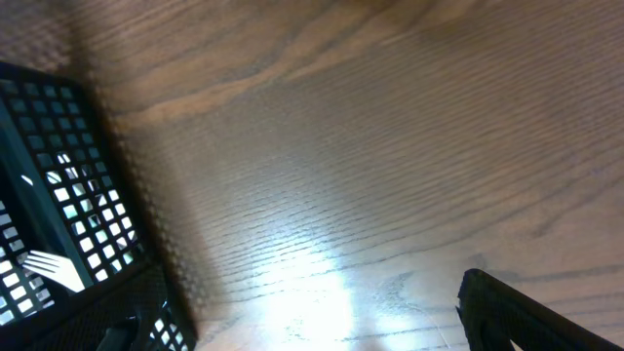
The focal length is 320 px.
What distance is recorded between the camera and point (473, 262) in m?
0.258

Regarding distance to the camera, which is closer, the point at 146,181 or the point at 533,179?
the point at 533,179

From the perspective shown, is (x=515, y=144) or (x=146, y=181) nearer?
(x=515, y=144)

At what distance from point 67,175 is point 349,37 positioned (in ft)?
0.724

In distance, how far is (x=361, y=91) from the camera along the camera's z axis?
241 millimetres

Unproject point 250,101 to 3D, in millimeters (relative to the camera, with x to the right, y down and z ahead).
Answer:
(-47, -57, 252)

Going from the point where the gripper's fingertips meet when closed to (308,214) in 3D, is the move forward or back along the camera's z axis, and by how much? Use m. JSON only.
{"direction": "forward", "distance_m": 0.170}

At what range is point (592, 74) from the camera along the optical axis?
222 millimetres

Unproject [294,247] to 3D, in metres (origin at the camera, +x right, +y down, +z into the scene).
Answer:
(-0.012, 0.063, 0.272)

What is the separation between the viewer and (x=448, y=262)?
260 mm

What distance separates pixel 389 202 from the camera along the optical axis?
0.256 metres

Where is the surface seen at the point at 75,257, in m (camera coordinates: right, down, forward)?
(-0.146, 0.053, 0.196)

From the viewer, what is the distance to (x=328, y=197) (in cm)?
26.0

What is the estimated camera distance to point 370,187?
25.5cm

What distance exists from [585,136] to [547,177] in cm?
3.8

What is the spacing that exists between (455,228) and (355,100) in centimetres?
13.0

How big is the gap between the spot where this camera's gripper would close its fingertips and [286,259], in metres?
0.186

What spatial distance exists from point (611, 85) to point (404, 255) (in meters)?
0.193

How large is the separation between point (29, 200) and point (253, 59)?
23.0 cm

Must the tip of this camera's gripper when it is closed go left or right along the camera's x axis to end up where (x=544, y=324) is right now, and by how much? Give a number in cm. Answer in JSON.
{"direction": "right", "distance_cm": 4.8}

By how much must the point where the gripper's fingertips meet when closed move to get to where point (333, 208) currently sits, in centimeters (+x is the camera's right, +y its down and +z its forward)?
(2.1, -0.7, 16.7)

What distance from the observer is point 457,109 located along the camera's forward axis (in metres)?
0.236

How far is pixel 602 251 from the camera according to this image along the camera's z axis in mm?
245

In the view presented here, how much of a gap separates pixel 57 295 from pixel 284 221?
221mm

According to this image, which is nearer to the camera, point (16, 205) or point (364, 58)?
point (364, 58)
